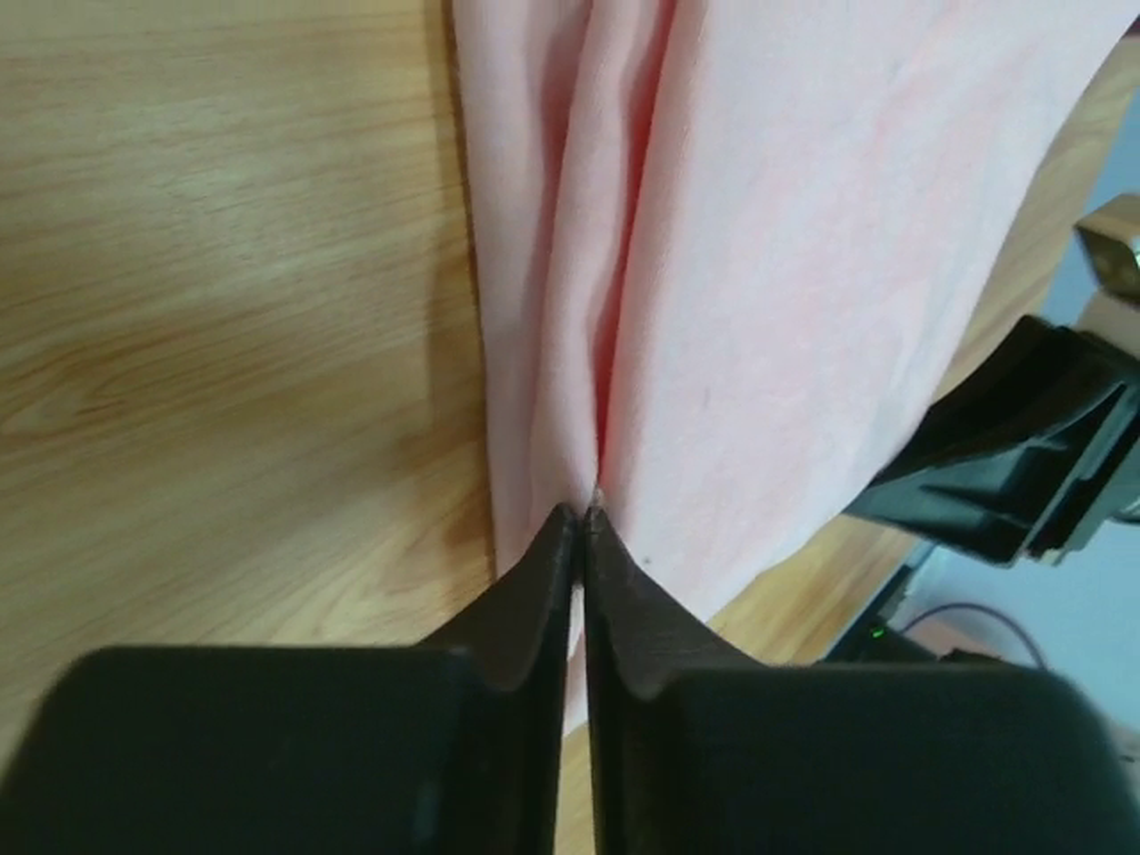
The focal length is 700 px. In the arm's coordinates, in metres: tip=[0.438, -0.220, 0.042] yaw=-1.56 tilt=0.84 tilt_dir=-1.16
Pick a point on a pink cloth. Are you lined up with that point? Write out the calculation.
Pink cloth: pixel (745, 203)
Spot straight below the gripper: (513, 487)
Gap right in the picture ≈ 0.056 m
Gap up in the picture ≈ 0.058 m
Picture right, in the arm's axes = (cos(yaw), sin(yaw)) = (cos(-1.56), sin(-1.56)) = (0.011, -1.000)
Picture up, in the arm's axes = (-sin(yaw), cos(yaw)) = (1.000, 0.011)
Move = gap right × picture right + gap up × picture up = 0.056 × (0.011, -1.000) + 0.058 × (1.000, 0.011) = (0.059, -0.055) m
New position = tip + move = (0.438, -0.220) + (0.059, -0.055) = (0.497, -0.275) m
Length of the move = √(0.059² + (-0.055)²) = 0.081 m
Lined up (within 0.02 m)? 0.081 ≥ 0.02, so no
